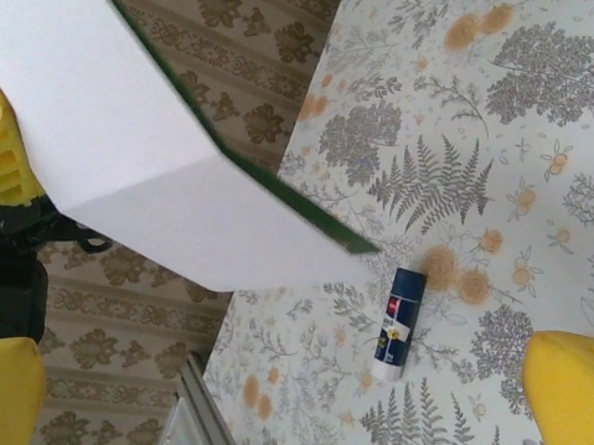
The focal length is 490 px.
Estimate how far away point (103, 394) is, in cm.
77.0
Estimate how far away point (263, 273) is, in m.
0.209
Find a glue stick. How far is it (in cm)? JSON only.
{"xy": [398, 316], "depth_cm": 42.0}
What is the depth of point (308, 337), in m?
0.555
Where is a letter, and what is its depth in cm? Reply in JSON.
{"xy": [127, 151], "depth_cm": 16.1}
